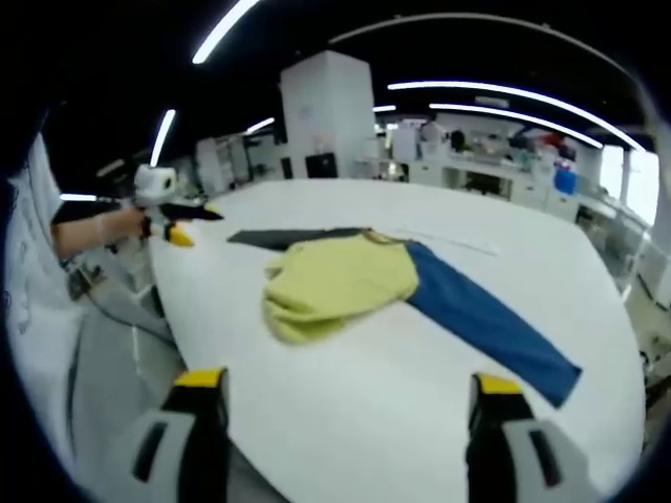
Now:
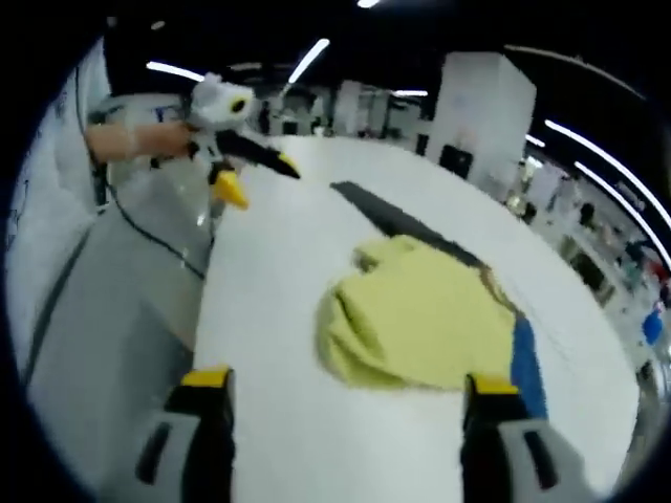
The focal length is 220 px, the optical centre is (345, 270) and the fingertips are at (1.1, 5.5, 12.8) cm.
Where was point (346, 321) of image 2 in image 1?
[280, 306]
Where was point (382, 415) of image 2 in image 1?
[336, 351]
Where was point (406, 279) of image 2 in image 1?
[306, 266]
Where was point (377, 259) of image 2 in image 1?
[281, 266]
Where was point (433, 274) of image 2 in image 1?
[326, 254]
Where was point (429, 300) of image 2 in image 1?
[330, 270]
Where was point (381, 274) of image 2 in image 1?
[288, 272]
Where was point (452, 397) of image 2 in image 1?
[384, 313]
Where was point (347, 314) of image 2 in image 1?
[279, 303]
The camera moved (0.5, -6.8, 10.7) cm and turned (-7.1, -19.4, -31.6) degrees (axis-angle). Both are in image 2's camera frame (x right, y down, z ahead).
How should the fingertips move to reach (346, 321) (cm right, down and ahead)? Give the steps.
Match in image 1: (280, 306)
Lens distortion: small
Without the rotation = (280, 306) rotated by (7.1, 19.4, 31.6) degrees = (352, 261)
Shift in y = 261 - 321 = -60 px
Pixels from centre = 261 - 270 = -9 px
Depth = (focal length * move down - pixels from centre * move ahead) / shift = (220 * (-6.8) - (-9) * 10.7) / (-60) = (-1496 - (-96.3)) / (-60) = -1399.7 / (-60) = 23.3 cm
Right of the camera ~ 0.1 cm
Down from the camera ~ 5.6 cm
From the fingertips = (right, down, depth) - fingertips = (0.1, 5.6, 23.3) - (1.1, 5.5, 12.8) = (-1.0, 0.1, 10.5) cm
Is that point where the fingertips would close? no
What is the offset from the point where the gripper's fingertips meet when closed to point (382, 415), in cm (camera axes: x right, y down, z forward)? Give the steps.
Match in image 1: (336, 351)
Lens distortion: too large to triangulate
Estimated depth ~ 18.4 cm
Right of the camera ~ 3.7 cm
Down from the camera ~ 14.6 cm
From the fingertips = (right, down, depth) - fingertips = (3.7, 14.6, 18.4) - (1.1, 5.5, 12.8) = (2.6, 9.1, 5.6) cm
Is that point where the fingertips would close? no
